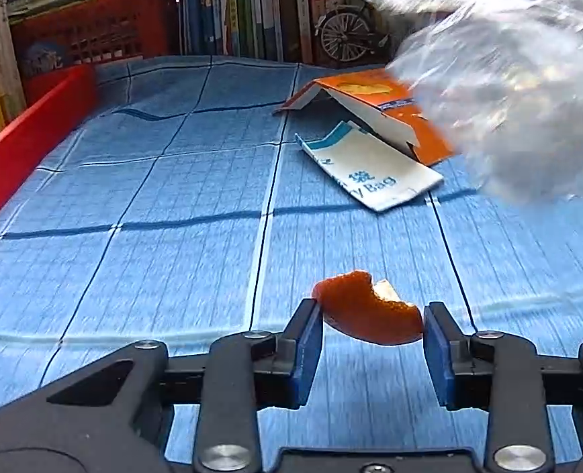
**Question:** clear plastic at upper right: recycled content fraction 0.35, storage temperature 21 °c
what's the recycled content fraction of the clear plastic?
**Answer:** 0.35

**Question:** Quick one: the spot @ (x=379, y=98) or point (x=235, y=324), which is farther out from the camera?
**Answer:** The spot @ (x=379, y=98) is farther.

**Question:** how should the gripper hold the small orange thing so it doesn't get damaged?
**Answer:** squeeze it gently from both sides and don't press too hard.

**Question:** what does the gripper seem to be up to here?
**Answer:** picking up a small orange object

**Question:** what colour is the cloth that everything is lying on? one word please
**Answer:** blue

